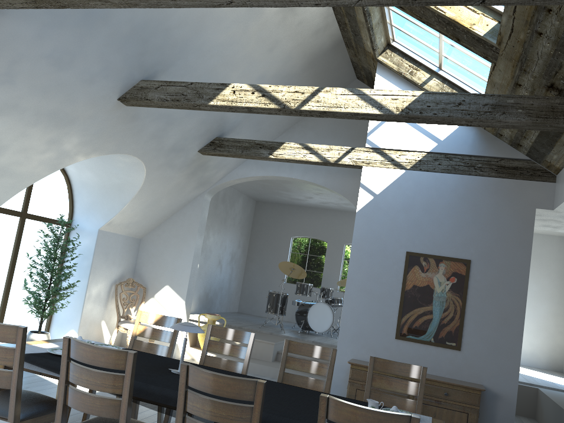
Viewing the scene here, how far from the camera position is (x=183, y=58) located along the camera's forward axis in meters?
5.56

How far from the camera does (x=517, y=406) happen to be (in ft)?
27.2

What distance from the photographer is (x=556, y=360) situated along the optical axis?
37.3 feet

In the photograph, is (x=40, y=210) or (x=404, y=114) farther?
(x=40, y=210)

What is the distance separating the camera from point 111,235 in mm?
8026

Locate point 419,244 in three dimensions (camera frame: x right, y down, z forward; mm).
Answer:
(1648, 401, 6315)

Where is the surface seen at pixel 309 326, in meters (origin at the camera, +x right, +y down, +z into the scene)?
(0.55, 2.31, 10.53)

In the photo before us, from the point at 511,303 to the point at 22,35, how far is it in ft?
18.2

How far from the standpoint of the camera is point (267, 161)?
27.7 ft

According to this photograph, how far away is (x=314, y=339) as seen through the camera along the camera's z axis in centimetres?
983

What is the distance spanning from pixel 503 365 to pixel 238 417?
427 centimetres

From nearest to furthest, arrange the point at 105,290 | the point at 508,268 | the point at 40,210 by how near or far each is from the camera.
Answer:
the point at 508,268, the point at 40,210, the point at 105,290

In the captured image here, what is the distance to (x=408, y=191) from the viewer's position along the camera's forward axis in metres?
6.45

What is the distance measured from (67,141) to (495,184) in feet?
16.0

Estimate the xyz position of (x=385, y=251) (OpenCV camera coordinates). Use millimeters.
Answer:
(1270, 495, 6412)

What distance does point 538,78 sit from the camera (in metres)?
4.41

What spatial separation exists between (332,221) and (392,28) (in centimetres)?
730

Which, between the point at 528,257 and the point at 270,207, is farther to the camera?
the point at 270,207

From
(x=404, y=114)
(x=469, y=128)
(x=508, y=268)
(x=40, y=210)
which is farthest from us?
(x=40, y=210)

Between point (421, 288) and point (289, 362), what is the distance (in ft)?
7.74

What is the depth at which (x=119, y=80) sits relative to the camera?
5289mm

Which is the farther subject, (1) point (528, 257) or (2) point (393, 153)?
(2) point (393, 153)

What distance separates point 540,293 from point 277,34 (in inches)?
351
